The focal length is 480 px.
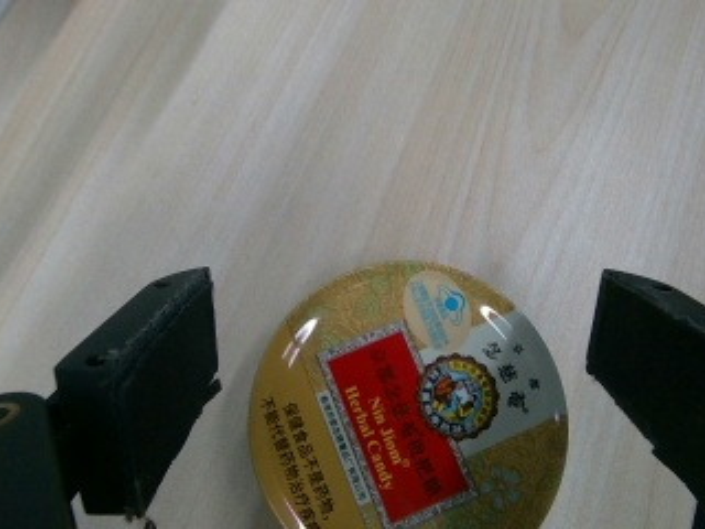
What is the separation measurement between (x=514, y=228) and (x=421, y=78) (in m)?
0.055

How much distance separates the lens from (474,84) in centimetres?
15.0

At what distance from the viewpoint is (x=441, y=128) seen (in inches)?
5.76

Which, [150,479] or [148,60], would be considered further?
[148,60]

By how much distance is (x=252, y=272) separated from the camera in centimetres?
13.6

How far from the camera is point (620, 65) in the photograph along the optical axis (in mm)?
153

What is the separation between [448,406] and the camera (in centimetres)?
10.5

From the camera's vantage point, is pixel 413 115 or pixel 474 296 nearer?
pixel 474 296

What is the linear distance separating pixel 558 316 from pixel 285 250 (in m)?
0.080

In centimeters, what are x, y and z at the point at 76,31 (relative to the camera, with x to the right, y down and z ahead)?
(-8.7, -7.3, 15.1)

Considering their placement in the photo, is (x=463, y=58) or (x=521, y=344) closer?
(x=521, y=344)

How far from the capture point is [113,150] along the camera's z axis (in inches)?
5.62

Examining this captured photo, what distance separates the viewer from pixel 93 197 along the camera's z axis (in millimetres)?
139

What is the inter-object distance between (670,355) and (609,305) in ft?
0.052

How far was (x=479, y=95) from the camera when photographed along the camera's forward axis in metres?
0.149

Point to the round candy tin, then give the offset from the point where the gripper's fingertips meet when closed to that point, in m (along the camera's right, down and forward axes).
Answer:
(413, 402), offset (0.002, 0.023, -0.009)

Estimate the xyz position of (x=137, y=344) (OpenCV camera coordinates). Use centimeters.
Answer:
(-3.1, 1.2, 6.9)

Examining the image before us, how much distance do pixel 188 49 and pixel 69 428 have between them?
12.5cm
